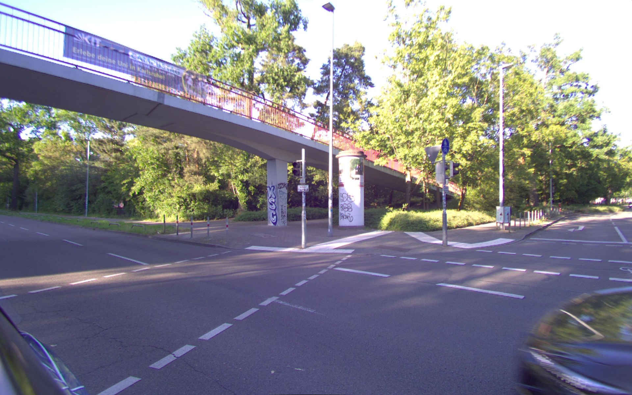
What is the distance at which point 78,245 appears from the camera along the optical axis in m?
12.7

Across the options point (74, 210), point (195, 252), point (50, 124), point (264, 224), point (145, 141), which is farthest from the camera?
point (50, 124)

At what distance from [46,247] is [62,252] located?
2.27 meters

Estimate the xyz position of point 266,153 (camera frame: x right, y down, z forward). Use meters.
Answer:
(-2.53, -2.35, 18.51)

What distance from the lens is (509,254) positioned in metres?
10.6

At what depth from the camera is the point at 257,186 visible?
31.0 metres

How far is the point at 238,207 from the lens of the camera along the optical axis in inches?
1157

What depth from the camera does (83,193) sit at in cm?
3904

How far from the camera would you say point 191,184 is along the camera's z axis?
1090 inches

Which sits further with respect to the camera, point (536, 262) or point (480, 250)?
point (480, 250)

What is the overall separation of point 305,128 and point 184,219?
43.3 ft

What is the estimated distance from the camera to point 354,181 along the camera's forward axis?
17074mm

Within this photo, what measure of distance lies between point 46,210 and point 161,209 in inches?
1627

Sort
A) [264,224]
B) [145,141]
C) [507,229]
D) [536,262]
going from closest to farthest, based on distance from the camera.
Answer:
[536,262], [507,229], [264,224], [145,141]

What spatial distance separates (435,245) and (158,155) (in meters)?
24.1

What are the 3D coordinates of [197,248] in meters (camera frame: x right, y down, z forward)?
(-4.36, 1.93, 12.64)

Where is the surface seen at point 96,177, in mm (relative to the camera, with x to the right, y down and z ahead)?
(-25297, -2112, 38713)

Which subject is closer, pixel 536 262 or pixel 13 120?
pixel 536 262

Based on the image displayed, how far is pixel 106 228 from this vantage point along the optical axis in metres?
20.9

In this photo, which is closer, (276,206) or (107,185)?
(276,206)

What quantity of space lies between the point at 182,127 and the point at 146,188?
14460 millimetres

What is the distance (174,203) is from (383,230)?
1680 cm

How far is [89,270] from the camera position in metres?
7.58
